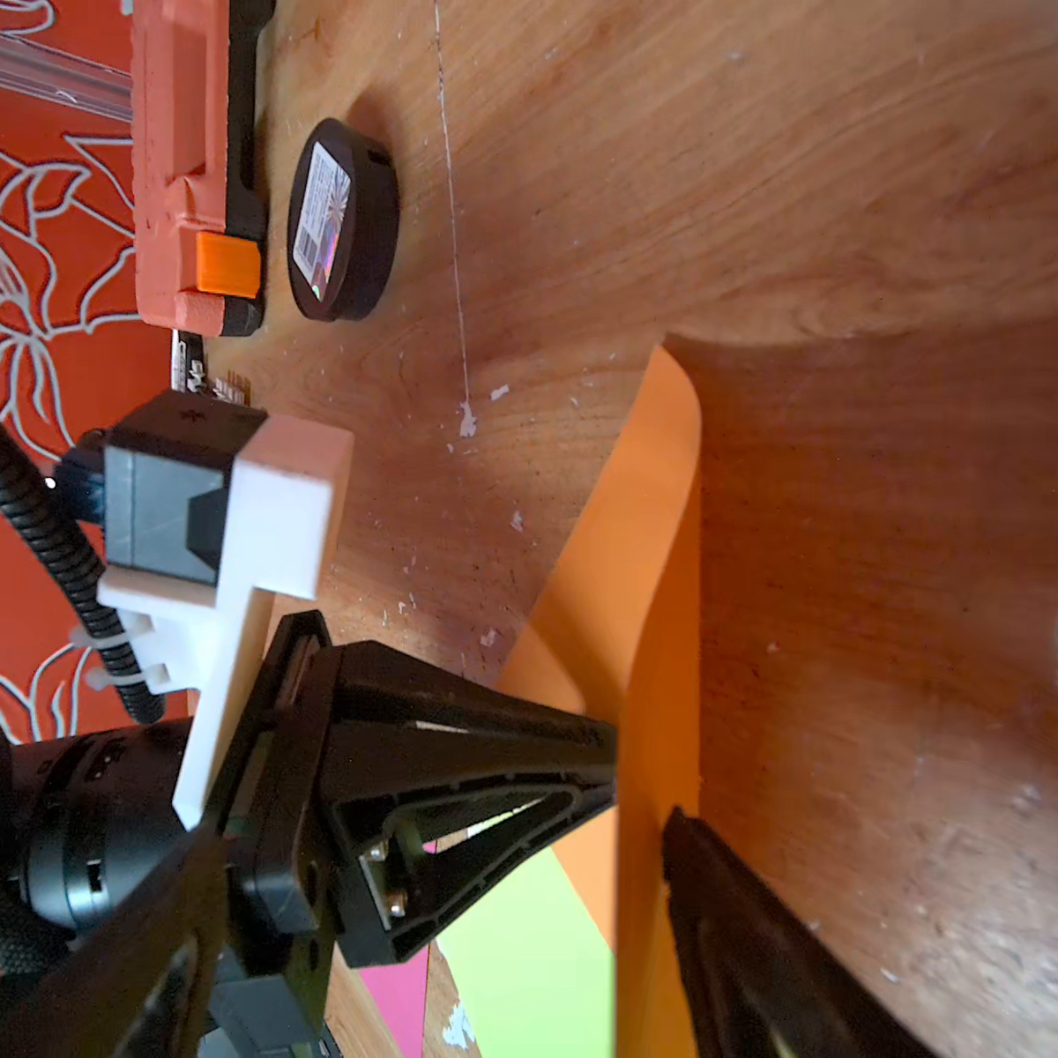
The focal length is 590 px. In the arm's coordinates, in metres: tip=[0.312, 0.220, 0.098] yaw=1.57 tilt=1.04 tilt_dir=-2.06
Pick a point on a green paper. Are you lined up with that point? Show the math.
Green paper: at (530, 957)
Where the gripper would land if lowered vertically: (743, 740)
Gap right in the image ≈ -0.075 m
Gap up in the image ≈ -0.097 m
Image right, in the arm's axes = (cos(yaw), sin(yaw)) = (cos(1.57), sin(1.57)) = (0.001, 1.000)
Image up, in the arm's axes = (-sin(yaw), cos(yaw)) = (-1.000, 0.001)
Move = gap right × image right + gap up × image up = -0.075 × (0.001, 1.000) + (-0.097) × (-1.000, 0.001) = (0.097, -0.075) m
New position = tip + move = (0.312, 0.220) + (0.097, -0.075) = (0.409, 0.145) m
Length of the move = √(0.097² + (-0.075)²) = 0.123 m
Lined up (within 0.02 m)? 0.123 ≥ 0.02, so no
